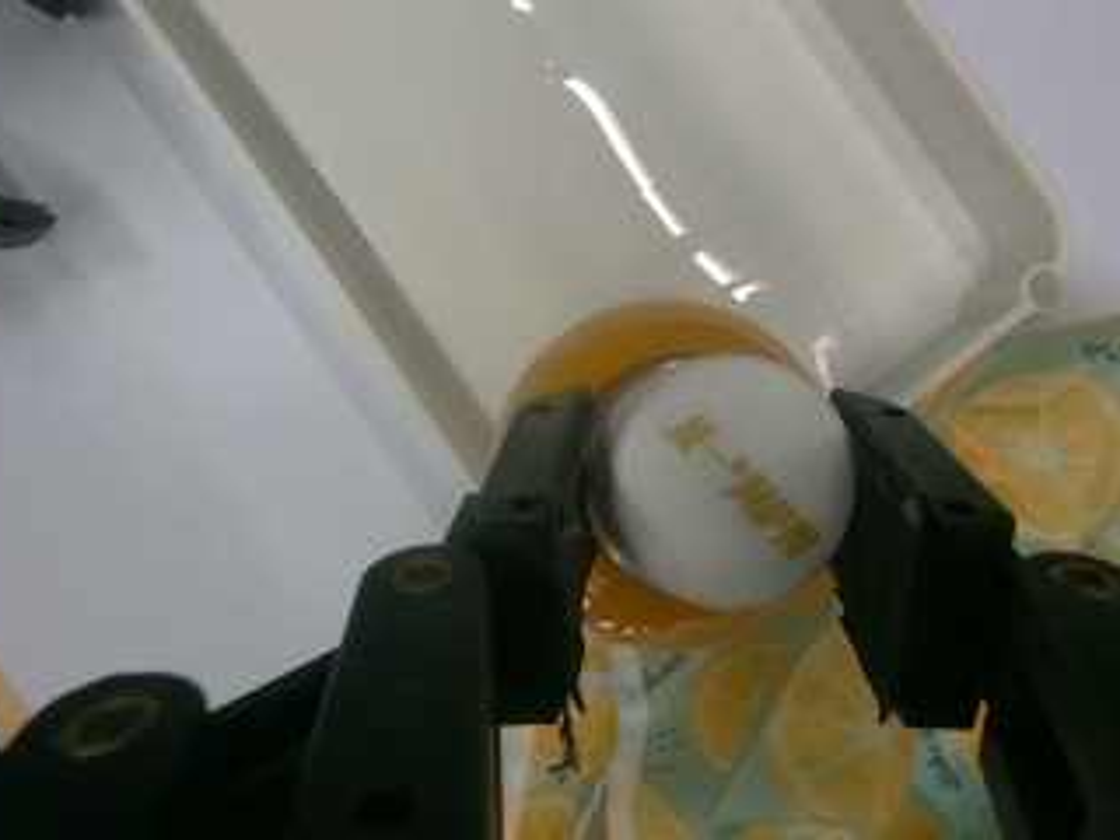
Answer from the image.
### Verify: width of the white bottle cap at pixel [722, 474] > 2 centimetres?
Yes

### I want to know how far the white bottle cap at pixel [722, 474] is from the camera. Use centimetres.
9.2 centimetres

